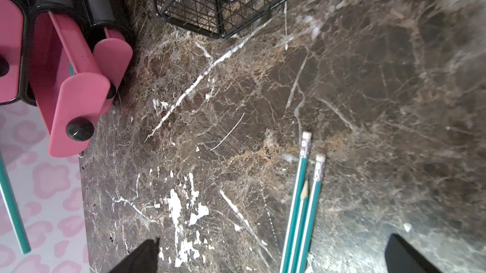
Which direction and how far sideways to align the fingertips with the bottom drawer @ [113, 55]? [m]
0.24 m to the left, approximately.

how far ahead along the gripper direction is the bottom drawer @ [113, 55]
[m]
Approx. 0.28 m.

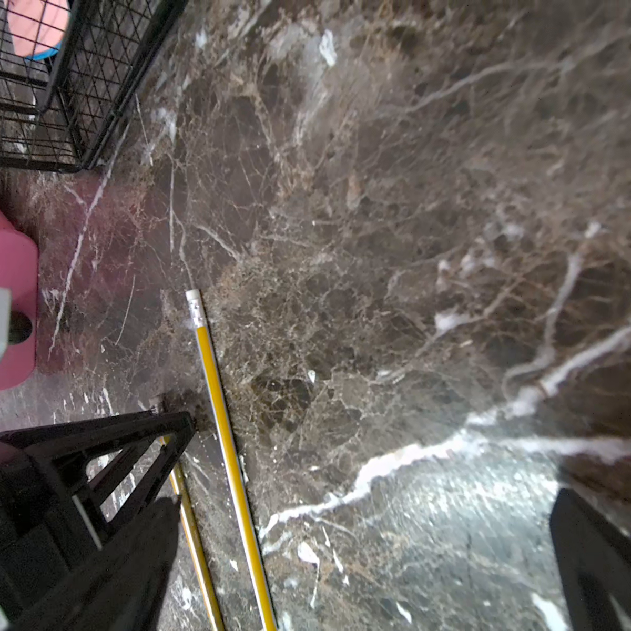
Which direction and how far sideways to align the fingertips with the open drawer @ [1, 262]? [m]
0.31 m to the left, approximately.

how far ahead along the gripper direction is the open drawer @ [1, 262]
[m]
Approx. 0.24 m.

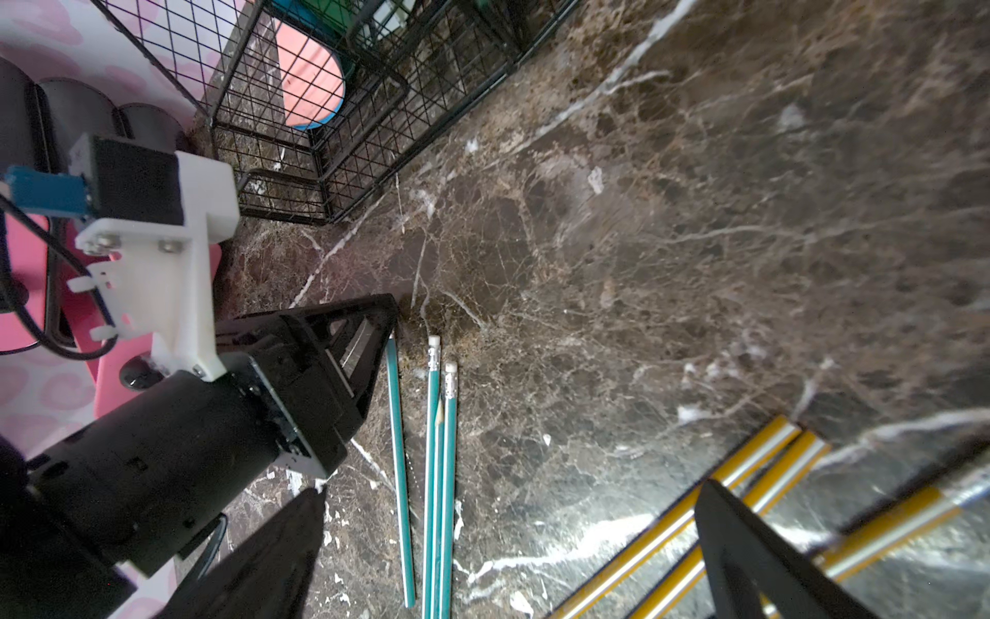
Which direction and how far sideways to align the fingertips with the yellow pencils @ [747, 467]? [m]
0.09 m to the right, approximately.

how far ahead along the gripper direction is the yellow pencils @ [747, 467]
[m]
Approx. 0.03 m.

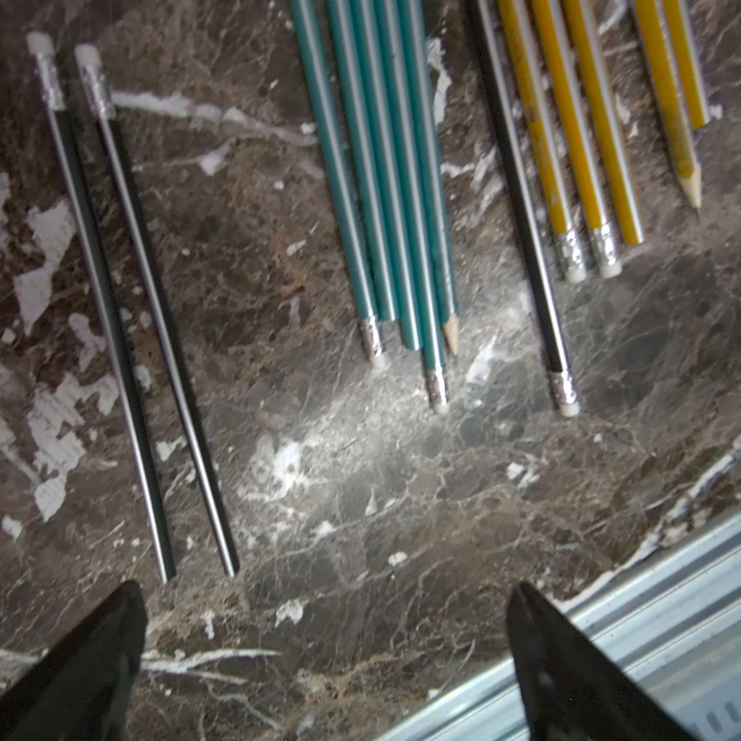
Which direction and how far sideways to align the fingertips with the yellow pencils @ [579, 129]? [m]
0.09 m to the right, approximately.

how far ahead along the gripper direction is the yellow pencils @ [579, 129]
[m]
Approx. 0.10 m.

